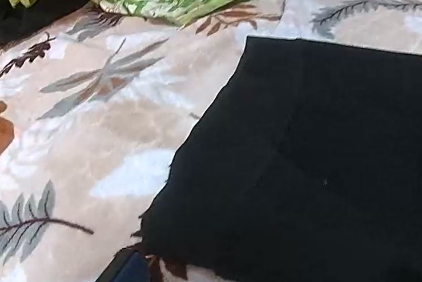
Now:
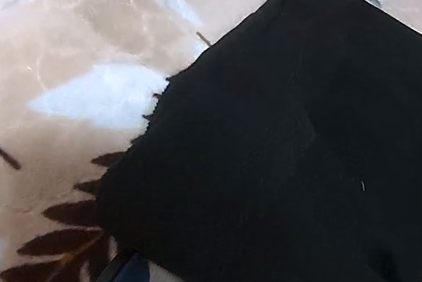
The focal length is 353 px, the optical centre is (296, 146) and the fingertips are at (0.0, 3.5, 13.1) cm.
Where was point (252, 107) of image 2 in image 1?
[231, 153]
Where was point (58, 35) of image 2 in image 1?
[95, 145]
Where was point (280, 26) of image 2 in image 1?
[248, 87]
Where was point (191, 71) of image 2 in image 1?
[188, 142]
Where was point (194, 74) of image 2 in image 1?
[191, 144]
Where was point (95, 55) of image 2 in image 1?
[123, 151]
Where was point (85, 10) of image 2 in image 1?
[107, 123]
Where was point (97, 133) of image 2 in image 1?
[138, 200]
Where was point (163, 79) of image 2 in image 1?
[172, 153]
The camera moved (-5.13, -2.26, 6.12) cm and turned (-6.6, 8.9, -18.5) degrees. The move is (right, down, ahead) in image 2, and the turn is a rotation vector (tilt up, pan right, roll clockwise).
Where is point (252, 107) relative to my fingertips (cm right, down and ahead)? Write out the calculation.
Match in image 1: (231, 153)
Lens distortion: small
With the camera's turn undone = (231, 153) rotated by (6.6, -8.9, 18.5) degrees = (180, 81)
Disparity in x = 180 − 252 = -72 px
Pixels from centre = 180 − 296 = -116 px
Depth = (focal length × move right − pixels from centre × move ahead) / disparity = (353 × (-5.13) − (-116) × 6.12) / (-72) = (-1810.89 − (-709.92)) / (-72) = -1100.97 / (-72) = 15.3 cm
Right of the camera = (x − centre x) × depth / focal length = (252 − 296) × 15.3 / 353 = -1.9 cm
Down from the camera = (y − centre y) × depth / focal length = (107 − 146) × 15.3 / 353 = -1.7 cm
From the fingertips = (right, down, depth) − fingertips = (-1.9, -1.7, 15.3) − (0.0, 3.5, 13.1) = (-1.9, -5.2, 2.2) cm
Between the fingers? no
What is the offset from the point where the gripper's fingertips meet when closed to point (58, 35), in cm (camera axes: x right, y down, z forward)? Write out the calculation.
Match in image 1: (95, 145)
Lens distortion: too large to triangulate
Estimated depth ≈ 13.8 cm
Right of the camera ≈ -11.6 cm
Down from the camera ≈ -5.4 cm
From the fingertips = (right, down, depth) − fingertips = (-11.6, -5.4, 13.8) − (0.0, 3.5, 13.1) = (-11.6, -8.9, 0.7) cm
Between the fingers? no
